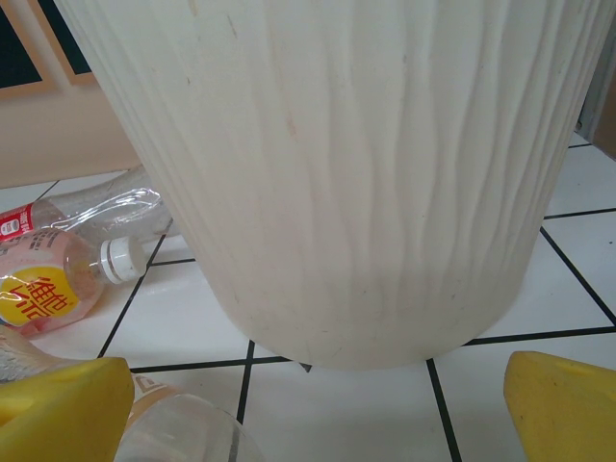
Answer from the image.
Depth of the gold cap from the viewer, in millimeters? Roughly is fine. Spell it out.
not visible
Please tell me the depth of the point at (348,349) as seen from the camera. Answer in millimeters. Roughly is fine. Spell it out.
one hundred eighty-nine millimetres
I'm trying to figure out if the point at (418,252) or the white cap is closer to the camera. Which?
the point at (418,252)
